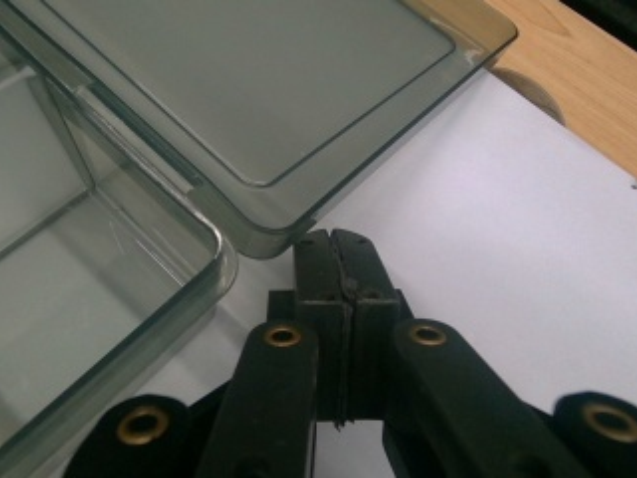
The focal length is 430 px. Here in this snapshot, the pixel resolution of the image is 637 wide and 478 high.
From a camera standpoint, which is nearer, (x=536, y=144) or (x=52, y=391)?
(x=52, y=391)

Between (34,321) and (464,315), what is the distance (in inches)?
4.26

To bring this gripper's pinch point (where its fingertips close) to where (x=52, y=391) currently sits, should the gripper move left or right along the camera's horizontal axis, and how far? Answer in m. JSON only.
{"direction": "left", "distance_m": 0.062}

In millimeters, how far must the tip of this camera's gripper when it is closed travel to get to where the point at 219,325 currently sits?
31

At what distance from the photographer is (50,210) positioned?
10.7cm

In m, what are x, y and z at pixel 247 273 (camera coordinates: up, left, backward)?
(-0.009, 0.018, -0.106)

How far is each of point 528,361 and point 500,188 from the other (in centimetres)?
5.3

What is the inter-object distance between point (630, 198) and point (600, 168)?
0.013 m

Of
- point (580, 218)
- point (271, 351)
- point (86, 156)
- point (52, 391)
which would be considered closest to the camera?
point (271, 351)

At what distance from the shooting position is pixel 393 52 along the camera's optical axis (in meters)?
0.146

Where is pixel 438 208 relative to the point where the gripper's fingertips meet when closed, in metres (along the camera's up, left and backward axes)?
(0.016, -0.034, -0.019)

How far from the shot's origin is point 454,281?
4.83 inches

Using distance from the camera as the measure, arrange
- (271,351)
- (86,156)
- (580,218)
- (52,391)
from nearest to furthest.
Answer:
1. (271,351)
2. (52,391)
3. (86,156)
4. (580,218)

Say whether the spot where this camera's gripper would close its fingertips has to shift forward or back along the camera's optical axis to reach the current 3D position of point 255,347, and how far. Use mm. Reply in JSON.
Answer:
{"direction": "back", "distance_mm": 45}

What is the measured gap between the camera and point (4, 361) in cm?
9.3

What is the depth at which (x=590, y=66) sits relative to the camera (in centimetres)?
20.3

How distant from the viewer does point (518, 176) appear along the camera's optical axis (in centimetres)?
14.3

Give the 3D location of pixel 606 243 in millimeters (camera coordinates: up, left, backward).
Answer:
(-2, -89, -139)

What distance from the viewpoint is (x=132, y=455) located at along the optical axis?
0.158 ft

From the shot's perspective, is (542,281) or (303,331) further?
(542,281)

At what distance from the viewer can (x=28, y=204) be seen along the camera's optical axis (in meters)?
0.107

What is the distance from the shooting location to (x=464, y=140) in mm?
144

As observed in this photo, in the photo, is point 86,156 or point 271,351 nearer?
point 271,351

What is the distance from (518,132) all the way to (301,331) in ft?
0.385

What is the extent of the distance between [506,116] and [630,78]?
0.099m

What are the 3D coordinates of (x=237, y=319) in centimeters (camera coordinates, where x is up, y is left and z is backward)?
(-2.0, 2.0, -10.5)
